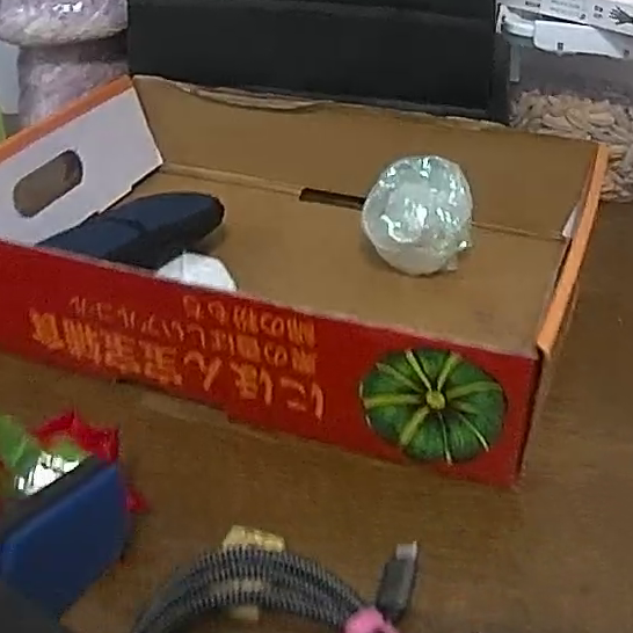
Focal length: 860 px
Should a rope on the shiny iridescent ball at [421, 215] be pulled leftwards to centre it in the frame?
A: yes
B: no
-> A
If this photo were flipped top-to-bottom, on which side of centre would the dark blue case at [152, 226] be: right or left?
A: left
B: right
-> A
